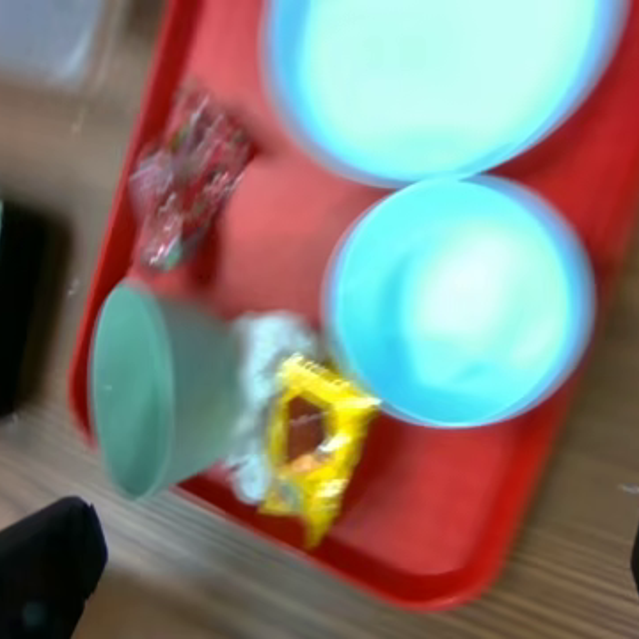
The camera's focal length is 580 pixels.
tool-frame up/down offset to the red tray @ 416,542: Down: 18.2 centimetres
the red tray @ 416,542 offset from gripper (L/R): Right: 3.0 centimetres
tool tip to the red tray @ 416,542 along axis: 17.5 centimetres
